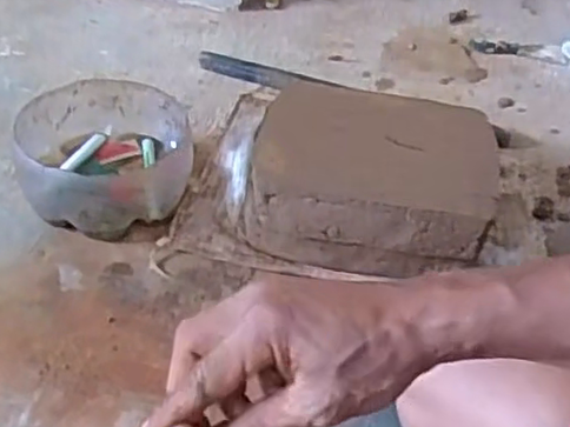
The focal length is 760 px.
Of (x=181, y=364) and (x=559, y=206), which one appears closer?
(x=181, y=364)

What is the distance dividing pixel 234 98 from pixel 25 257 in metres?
0.49

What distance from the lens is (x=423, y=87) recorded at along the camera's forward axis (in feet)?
4.56

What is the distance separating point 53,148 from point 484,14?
0.93 meters

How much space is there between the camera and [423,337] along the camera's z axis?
1.226ft

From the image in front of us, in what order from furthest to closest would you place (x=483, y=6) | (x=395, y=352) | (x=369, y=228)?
(x=483, y=6)
(x=369, y=228)
(x=395, y=352)

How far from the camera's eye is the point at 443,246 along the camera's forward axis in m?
0.94

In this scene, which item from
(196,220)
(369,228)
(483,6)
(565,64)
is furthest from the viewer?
(483,6)

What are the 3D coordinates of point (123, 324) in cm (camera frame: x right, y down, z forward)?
(-19.8, 13.5, 93.3)

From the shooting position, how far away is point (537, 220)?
3.579 ft

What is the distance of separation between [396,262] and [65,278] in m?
0.42

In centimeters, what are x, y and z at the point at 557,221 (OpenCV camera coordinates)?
(39.7, 1.2, 110.7)

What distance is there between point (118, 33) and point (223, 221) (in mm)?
564

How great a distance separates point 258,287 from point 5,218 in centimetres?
76.7

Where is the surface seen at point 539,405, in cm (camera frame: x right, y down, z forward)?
(18.9, 14.2, 56.1)

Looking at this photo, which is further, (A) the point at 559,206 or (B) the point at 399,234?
(A) the point at 559,206

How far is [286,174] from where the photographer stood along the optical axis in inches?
37.25

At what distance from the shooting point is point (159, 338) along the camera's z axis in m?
0.92

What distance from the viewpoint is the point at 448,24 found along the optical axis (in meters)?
1.56

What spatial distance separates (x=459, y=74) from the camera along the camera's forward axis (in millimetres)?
1421

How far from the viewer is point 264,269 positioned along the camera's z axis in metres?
1.02

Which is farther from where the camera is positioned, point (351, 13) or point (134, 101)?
point (351, 13)

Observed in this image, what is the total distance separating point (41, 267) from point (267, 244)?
295 millimetres
